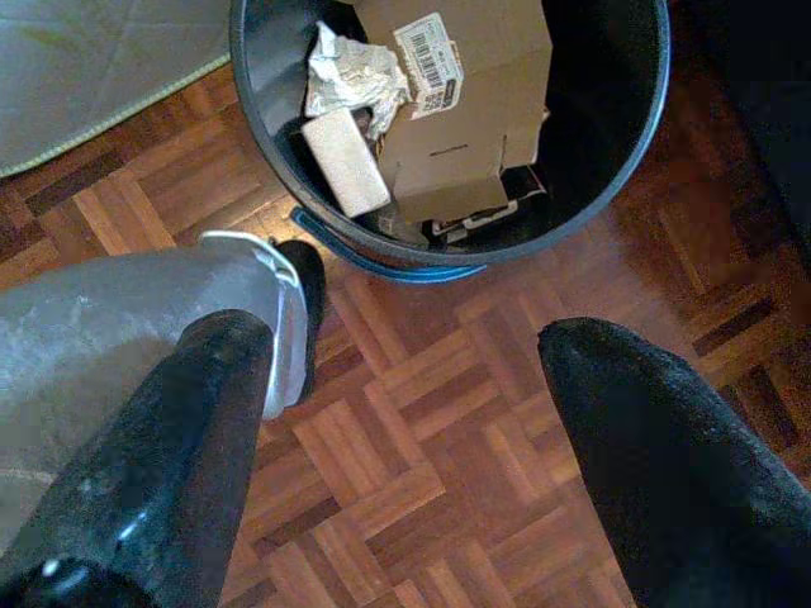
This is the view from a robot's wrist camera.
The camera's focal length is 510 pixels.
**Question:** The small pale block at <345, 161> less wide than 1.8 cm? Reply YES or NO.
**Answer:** NO

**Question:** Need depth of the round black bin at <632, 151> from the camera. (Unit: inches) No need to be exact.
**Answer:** 13

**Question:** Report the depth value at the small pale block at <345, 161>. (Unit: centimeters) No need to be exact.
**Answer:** 41

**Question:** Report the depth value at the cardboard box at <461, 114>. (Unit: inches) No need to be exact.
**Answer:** 17

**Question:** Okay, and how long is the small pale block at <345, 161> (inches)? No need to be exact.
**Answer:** 3

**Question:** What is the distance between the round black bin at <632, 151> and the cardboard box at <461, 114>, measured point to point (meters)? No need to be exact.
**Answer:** 0.16

